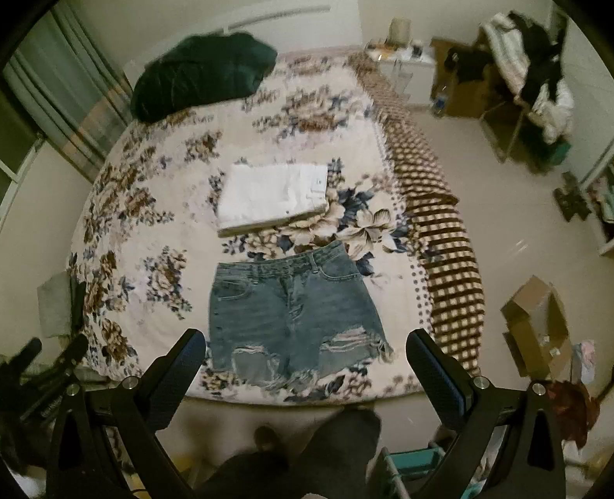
1. does the camera sit more than 1700 millimetres from pixel (230, 60)
Answer in JSON.
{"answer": false}
2. Tell me whether the shorts at (292, 313) is closer to the camera than the bed at (152, 216). Answer in JSON.
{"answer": true}
3. Range to pixel (417, 407) (mm)? Answer in JSON.
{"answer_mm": 867}
4. Could you work out the distance between the bed at (152, 216) and the shorts at (292, 313) (mm)? Answer in JSON.
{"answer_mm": 713}
